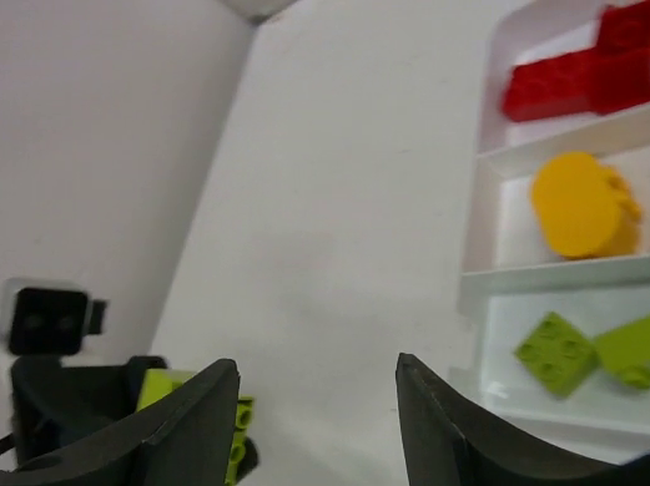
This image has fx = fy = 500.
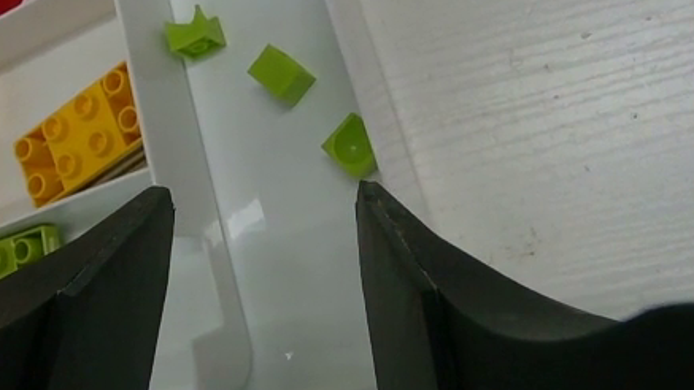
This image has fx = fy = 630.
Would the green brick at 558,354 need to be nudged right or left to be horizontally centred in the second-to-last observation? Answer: left
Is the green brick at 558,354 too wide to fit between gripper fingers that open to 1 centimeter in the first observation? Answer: yes
